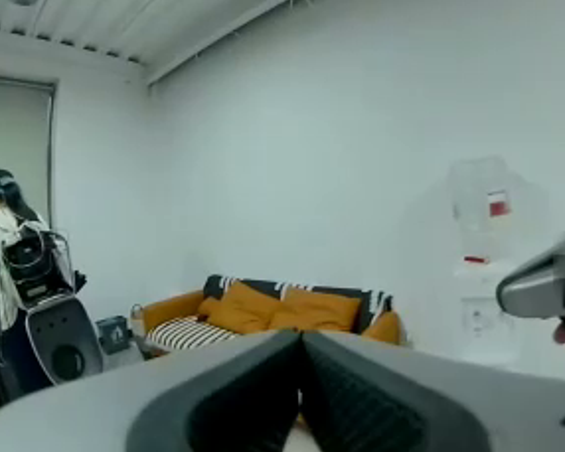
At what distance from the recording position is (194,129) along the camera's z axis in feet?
9.20

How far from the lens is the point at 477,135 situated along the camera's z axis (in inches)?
53.62

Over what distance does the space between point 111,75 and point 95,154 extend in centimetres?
93.1

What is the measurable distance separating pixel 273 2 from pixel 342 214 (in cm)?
168.6

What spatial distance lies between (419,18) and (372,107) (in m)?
0.64

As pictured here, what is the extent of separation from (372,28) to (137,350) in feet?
11.19

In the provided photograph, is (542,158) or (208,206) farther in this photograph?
(208,206)

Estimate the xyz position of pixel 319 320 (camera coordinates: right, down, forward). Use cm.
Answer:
(21.9, 58.4, 180.3)

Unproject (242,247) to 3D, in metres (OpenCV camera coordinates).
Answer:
(-0.342, 0.187, 2.528)

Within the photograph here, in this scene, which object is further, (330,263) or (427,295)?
(330,263)

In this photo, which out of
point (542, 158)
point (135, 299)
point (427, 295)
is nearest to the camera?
point (542, 158)

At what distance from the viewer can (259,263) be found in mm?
2422

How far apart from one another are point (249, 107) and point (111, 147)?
67.01 inches

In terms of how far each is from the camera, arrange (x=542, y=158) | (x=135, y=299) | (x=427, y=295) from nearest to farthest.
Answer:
(x=542, y=158) → (x=427, y=295) → (x=135, y=299)

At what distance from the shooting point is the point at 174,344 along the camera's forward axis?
204.1 centimetres

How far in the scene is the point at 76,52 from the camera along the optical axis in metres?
2.43

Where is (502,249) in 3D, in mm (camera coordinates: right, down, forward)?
(979, 132, 1152)

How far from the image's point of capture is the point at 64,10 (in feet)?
6.00

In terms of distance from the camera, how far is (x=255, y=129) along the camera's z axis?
2308 mm

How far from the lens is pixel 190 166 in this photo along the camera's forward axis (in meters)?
2.89

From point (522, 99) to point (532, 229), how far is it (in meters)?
0.68

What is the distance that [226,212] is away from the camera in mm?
2612
